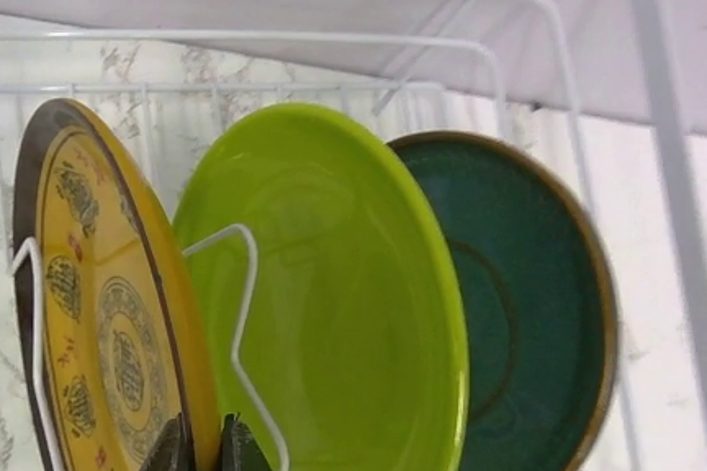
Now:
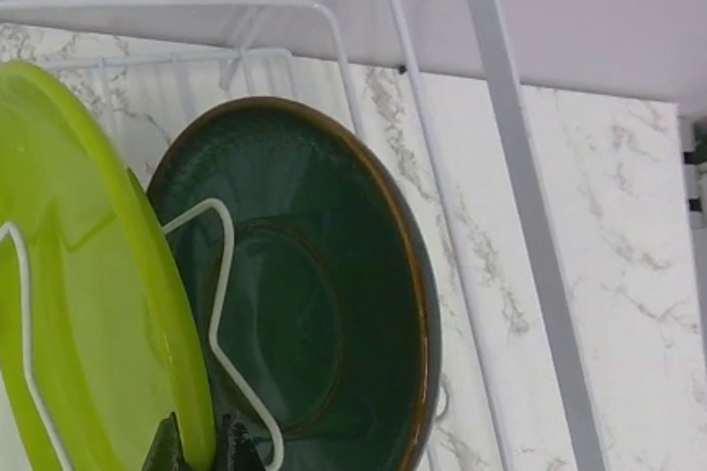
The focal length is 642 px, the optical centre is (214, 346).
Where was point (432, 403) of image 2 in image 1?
[608, 407]
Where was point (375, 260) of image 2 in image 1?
[561, 281]
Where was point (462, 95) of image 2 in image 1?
[591, 134]
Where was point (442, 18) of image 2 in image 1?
[588, 63]
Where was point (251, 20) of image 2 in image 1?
[410, 56]
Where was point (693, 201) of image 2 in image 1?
out of view
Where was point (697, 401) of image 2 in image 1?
out of view
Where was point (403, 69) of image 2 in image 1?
[538, 106]
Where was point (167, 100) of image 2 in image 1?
hidden
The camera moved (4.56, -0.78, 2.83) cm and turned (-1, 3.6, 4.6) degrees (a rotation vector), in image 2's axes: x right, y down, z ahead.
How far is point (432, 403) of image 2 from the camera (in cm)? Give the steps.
In image 1: (608, 407)
Lens distortion: small
Corrected for the turn = (608, 407) rotated by (1, -3.6, -4.6) degrees = (557, 365)
Shift in x = 557 − 432 = 125 px
Pixels from centre = 557 − 214 = 343 px
Depth = (focal length × move right − pixels from centre × move ahead) ÷ shift = (642 × 4.56 − 343 × 2.83) ÷ 125 = (2927.52 − 970.69) ÷ 125 = 1956.83 ÷ 125 = 15.7 cm
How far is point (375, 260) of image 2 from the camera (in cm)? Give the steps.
In image 1: (561, 281)
Lens distortion: small
Corrected for the turn = (561, 281) rotated by (1, -3.6, -4.6) degrees = (505, 247)
Shift in x = 505 − 375 = 130 px
Pixels from centre = 505 − 214 = 291 px
Depth = (focal length × move right − pixels from centre × move ahead) ÷ shift = (642 × 4.56 − 291 × 2.83) ÷ 130 = (2927.52 − 823.53) ÷ 130 = 2103.99 ÷ 130 = 16.2 cm
